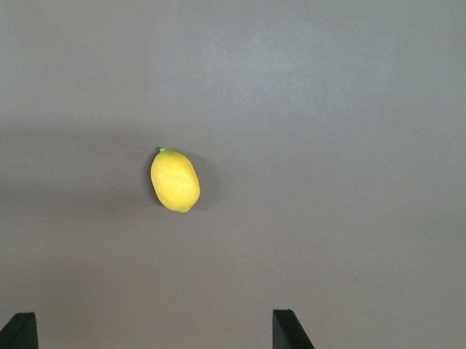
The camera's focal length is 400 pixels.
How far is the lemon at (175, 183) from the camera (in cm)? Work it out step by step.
Real size ~ 9.0 cm
Opposite edges: (164, 148), (185, 212)
Size in pixels = sqrt((185 - 164)**2 + (212 - 148)**2) = 67 px
Distance = focal length * real size / size in pixels = 400 * 9.0 / 67 = 53.7 cm
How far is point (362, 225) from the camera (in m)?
0.583
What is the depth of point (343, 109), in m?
0.553
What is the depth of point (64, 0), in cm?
53.8
